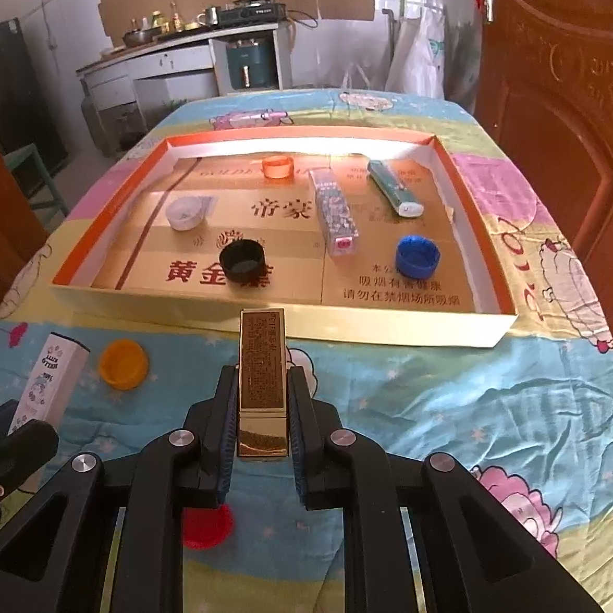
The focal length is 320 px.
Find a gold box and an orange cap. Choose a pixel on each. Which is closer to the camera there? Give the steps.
Gold box: at (261, 378), depth: about 11.3 cm
Orange cap: at (122, 364), depth: about 17.7 cm
Comparison: 11.3 < 17.7
Answer: gold box
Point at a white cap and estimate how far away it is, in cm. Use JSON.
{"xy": [186, 213], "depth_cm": 24.7}
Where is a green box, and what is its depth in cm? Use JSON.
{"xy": [394, 188], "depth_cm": 23.5}
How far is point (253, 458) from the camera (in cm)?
10.1
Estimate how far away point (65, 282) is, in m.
0.208
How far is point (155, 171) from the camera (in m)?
0.315
